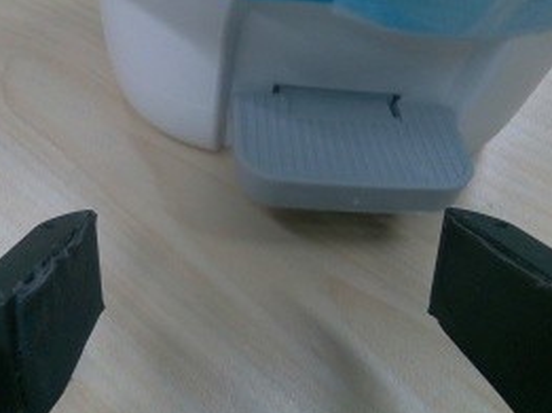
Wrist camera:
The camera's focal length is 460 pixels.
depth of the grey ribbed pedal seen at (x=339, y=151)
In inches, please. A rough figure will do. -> Somewhere near 5 in.
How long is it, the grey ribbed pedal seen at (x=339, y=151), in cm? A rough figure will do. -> About 7 cm.
